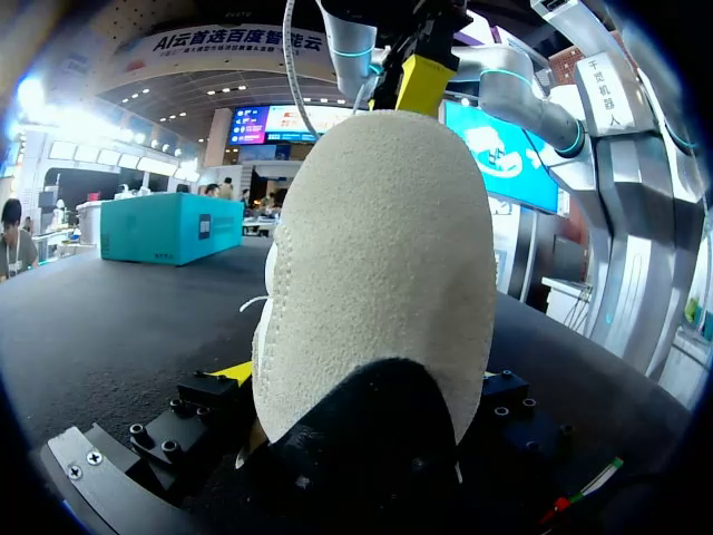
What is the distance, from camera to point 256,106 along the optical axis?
5.330m

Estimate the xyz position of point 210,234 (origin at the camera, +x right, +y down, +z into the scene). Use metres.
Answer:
(-0.340, -0.090, 0.476)

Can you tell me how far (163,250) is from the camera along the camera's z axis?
346 millimetres

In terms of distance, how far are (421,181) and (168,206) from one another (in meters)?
0.468

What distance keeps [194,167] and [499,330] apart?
7514 mm

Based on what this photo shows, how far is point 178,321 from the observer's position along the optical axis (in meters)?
0.176

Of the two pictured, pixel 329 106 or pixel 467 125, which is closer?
pixel 467 125

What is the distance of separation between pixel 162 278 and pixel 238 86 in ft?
22.795

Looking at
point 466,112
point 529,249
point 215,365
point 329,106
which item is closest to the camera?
point 215,365

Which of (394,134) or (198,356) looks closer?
(394,134)

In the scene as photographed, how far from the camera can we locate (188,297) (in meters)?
0.235

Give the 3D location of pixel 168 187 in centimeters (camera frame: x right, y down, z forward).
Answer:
(-502.2, -230.6, 459.9)

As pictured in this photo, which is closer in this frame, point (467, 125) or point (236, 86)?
point (467, 125)

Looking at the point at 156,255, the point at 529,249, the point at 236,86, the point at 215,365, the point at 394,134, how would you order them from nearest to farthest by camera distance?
the point at 394,134 → the point at 215,365 → the point at 156,255 → the point at 529,249 → the point at 236,86

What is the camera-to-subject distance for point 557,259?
1.428 m

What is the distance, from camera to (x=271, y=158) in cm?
602.7

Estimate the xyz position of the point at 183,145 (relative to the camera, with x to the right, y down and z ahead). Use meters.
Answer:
(-4.919, -3.667, 4.692)

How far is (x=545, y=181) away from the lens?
4.195ft

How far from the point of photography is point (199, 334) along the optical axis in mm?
164

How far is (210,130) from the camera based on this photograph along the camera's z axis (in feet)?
16.705

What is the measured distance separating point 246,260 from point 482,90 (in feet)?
2.030

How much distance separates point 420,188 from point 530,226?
2.121 m

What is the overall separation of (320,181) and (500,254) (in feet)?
8.732
